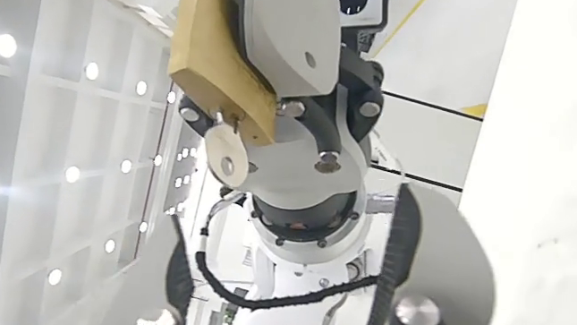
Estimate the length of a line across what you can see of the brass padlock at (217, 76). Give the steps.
True span: about 4.4 cm
Edges: (179, 4), (251, 140)
Apparent span = sqrt((251 - 179)^2 + (140 - 4)^2) = 154 px
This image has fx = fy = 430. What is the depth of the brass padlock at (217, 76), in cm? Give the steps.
Distance from the camera = focal length * true span / apparent span = 430 * 4.4 / 154 = 12.3 cm
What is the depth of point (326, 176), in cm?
19.4
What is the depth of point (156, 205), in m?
6.639
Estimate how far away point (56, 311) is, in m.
5.267
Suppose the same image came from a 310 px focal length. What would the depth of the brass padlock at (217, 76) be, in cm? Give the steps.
Distance from the camera = focal length * true span / apparent span = 310 * 4.4 / 154 = 8.9 cm
